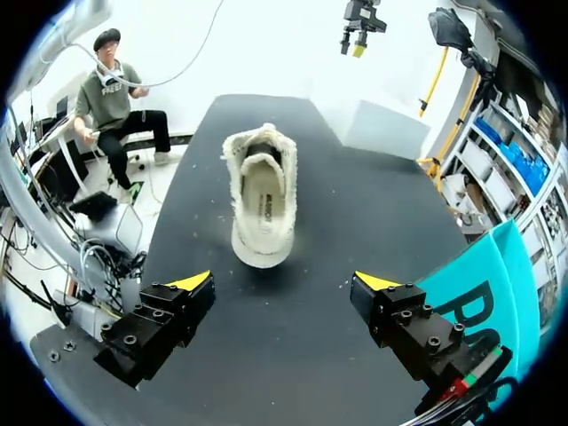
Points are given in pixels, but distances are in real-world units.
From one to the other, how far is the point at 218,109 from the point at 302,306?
58.9 cm

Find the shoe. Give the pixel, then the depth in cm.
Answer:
[262, 199], 26.6 cm

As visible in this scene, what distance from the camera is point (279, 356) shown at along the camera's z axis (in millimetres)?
156

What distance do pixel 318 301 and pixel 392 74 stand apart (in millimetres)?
1907

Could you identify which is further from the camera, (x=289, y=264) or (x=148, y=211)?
(x=148, y=211)

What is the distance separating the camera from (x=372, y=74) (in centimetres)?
119.5

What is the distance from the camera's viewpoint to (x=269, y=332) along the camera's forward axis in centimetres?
17.2

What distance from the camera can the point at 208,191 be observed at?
0.29 meters

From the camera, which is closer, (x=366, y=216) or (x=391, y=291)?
(x=391, y=291)

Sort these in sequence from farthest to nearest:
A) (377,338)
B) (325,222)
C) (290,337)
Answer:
(325,222) → (290,337) → (377,338)

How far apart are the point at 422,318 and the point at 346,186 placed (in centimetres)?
31.7

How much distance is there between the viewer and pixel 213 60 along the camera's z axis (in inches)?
39.82

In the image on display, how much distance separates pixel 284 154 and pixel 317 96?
0.52 meters

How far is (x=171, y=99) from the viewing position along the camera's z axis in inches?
46.32

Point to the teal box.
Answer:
[480,302]

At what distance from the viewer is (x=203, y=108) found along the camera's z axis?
1.34m

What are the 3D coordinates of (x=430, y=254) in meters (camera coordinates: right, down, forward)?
(0.277, 0.083, 0.271)

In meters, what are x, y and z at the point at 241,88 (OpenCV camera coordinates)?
(-0.351, -0.988, 1.259)

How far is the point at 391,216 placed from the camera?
317mm
